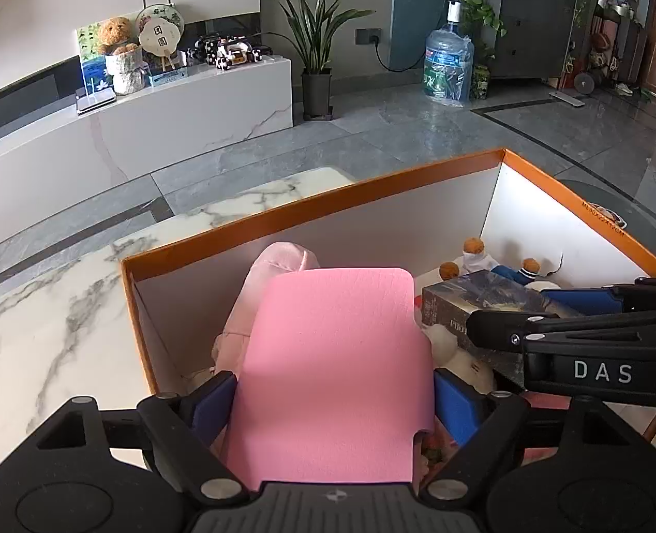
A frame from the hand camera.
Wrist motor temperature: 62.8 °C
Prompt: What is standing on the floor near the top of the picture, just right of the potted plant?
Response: A large water bottle

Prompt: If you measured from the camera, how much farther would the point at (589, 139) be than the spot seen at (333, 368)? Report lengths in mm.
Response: 1650 millimetres.

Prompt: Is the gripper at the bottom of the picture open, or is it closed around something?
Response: Closed around a pink object

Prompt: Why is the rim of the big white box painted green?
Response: The rim of the box is actually orange-brown, not green.

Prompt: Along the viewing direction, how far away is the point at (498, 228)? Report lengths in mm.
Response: 328 millimetres.

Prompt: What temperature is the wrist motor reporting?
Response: 62.8 °C

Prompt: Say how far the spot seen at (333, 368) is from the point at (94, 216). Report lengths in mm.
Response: 1290 millimetres.

